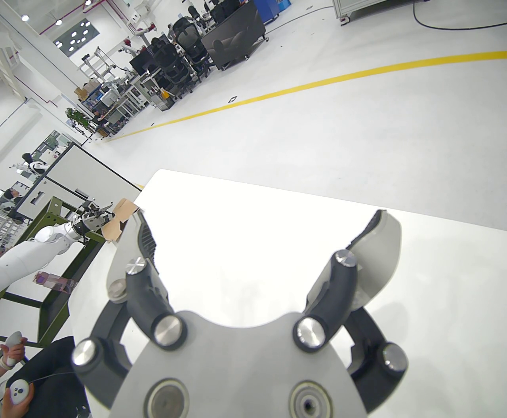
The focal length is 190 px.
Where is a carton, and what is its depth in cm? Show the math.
Position in the image: (120, 210)
Edge pixels: (105, 239), (130, 201)
Size in pixels = √((130 − 105)² + (239 − 201)²) = 45 px
Physical size ≈ 15.9 cm
Distance from the camera = focal length × physical size ÷ size in pixels = 190 × 15.9 ÷ 45 = 67.1 cm
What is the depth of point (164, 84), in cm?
313.3
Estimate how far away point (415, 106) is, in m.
1.04
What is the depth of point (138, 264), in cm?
7.9
